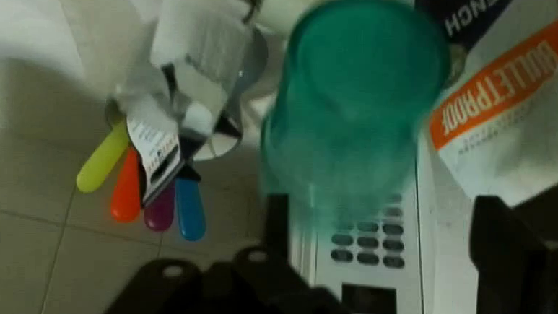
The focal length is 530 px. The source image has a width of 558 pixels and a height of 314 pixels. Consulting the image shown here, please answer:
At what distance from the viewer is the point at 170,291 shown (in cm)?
10.7

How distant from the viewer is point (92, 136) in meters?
0.635

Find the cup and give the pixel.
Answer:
(354, 88)

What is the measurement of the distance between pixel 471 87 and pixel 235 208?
0.516 meters

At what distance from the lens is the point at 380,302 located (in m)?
0.369

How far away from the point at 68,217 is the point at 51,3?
0.290 metres

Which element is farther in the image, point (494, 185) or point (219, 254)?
point (219, 254)

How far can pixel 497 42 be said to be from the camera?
25.0 cm

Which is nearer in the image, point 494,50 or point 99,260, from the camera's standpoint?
point 494,50

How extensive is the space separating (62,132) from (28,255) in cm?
14.7

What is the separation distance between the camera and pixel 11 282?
1.932 feet

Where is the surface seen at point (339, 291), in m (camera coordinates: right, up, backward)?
(0.043, -0.094, -0.368)

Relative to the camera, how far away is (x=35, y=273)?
23.74 inches

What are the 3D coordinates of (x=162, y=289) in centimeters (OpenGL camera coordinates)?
(-2.4, -2.7, -10.9)

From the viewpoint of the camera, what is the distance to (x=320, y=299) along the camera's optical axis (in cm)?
9.9

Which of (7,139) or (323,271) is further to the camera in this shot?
(7,139)

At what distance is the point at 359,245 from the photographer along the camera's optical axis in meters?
0.385

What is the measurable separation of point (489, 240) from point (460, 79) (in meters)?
0.126
